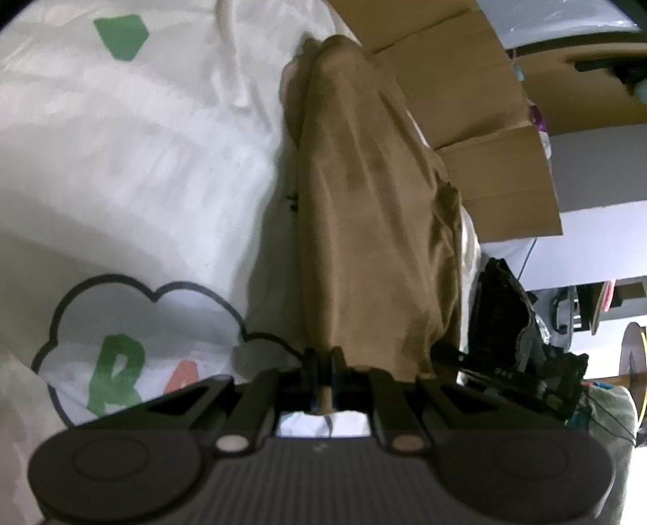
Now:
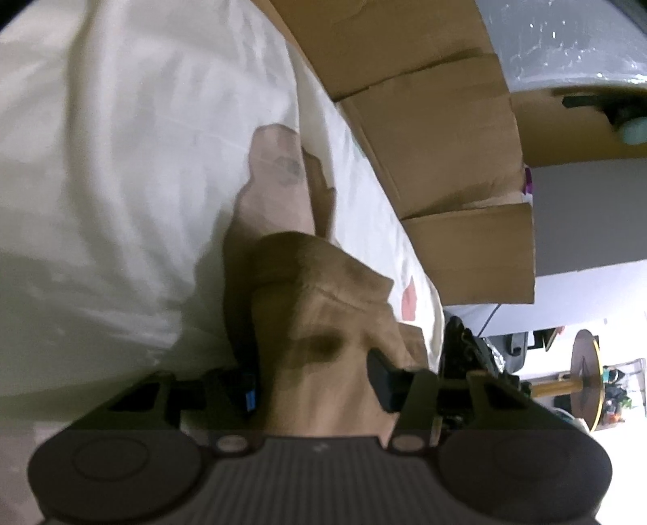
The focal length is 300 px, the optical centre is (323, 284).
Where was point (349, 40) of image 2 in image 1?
[378, 11]
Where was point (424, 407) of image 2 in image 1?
on the gripper
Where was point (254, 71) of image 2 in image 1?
[311, 12]
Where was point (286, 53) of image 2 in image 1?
[331, 12]
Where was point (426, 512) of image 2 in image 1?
on the gripper
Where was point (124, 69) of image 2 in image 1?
out of view
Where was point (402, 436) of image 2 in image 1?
on the gripper
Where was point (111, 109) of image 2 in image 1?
out of view
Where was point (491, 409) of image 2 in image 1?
on the gripper
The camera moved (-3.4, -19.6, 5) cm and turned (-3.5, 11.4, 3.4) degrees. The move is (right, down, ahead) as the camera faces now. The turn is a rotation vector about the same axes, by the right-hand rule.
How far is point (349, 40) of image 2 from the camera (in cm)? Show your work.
In image 1: (378, 11)
Lens distortion: too large to triangulate
Depth ≈ 27.3 cm
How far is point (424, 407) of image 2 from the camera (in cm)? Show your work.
In image 1: it moves with the camera, so can't triangulate
Depth ≈ 7.3 cm
